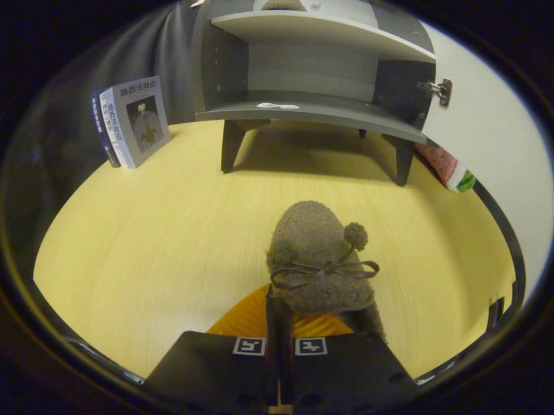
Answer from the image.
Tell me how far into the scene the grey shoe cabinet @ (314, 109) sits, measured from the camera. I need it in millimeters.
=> It's roughly 227 mm from the lens.
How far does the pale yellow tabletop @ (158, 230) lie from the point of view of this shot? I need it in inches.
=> Depth: 8.7 in.
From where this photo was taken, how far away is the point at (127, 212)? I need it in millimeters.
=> I'd say 241 mm.
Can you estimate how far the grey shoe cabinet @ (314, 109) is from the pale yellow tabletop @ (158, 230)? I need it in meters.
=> Around 0.285 m.
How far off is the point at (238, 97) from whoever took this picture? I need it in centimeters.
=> Close to 29.5 cm.
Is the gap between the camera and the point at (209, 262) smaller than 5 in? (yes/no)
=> No.
